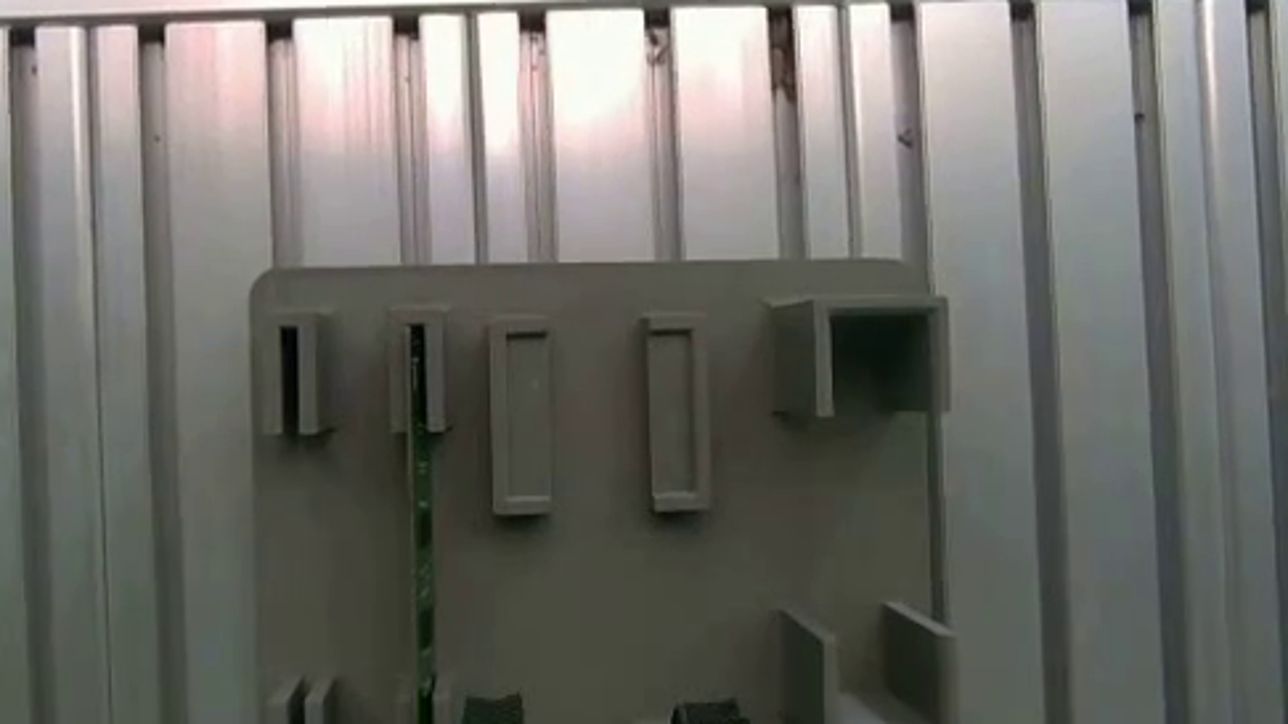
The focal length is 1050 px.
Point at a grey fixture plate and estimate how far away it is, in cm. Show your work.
Pixel: (682, 452)
Edge pixels: (258, 616), (931, 605)
Size in the image = sqrt((931 - 258)^2 + (616 - 605)^2) = 673 px
Physical size ≈ 20.6 cm
Depth = focal length * physical size / size in the image = 1050 * 20.6 / 673 = 32.1 cm
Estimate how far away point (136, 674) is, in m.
0.320
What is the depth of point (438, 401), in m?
0.298
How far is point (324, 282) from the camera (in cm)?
31.9
